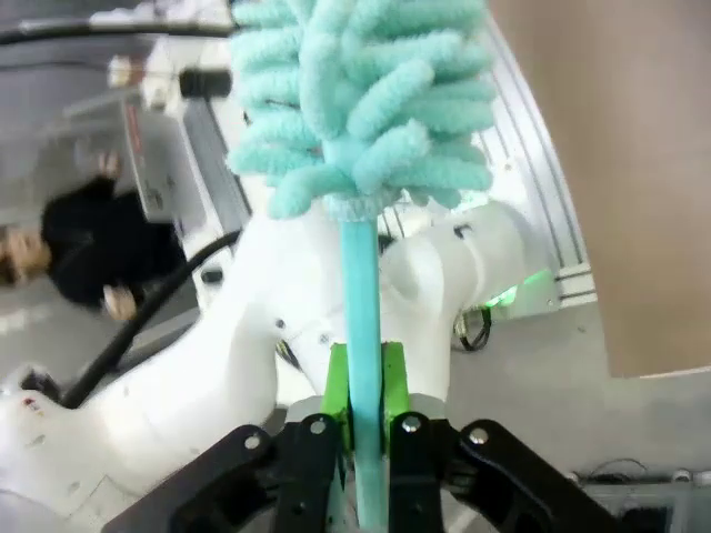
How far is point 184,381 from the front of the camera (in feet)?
1.005

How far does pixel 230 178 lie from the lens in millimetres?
878

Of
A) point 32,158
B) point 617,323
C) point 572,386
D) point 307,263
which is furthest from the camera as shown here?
point 32,158

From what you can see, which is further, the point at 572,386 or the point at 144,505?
the point at 572,386

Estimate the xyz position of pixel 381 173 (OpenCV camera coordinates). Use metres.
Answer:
(0.006, -0.024, 0.093)

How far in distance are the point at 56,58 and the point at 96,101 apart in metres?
0.592

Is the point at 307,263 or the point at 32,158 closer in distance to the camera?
the point at 307,263

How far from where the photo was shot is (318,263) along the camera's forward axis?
0.312 m

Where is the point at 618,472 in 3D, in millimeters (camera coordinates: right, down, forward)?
(963, 727, 1140)

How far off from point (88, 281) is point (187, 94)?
0.722 meters

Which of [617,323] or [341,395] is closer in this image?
[341,395]

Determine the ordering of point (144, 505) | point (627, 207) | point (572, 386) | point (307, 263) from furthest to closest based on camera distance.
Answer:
point (572, 386)
point (627, 207)
point (307, 263)
point (144, 505)

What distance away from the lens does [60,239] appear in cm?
107.4

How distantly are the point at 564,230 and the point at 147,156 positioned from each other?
91.9cm

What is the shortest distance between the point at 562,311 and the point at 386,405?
1.285m

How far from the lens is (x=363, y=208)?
101 millimetres

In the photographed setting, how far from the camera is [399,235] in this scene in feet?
2.433

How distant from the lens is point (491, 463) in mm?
85

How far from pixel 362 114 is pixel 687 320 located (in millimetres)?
421

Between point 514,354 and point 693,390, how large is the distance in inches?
26.47

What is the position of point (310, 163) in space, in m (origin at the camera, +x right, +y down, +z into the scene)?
(-0.012, -0.028, 0.099)

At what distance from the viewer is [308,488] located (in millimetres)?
80

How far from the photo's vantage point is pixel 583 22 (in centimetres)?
31.4
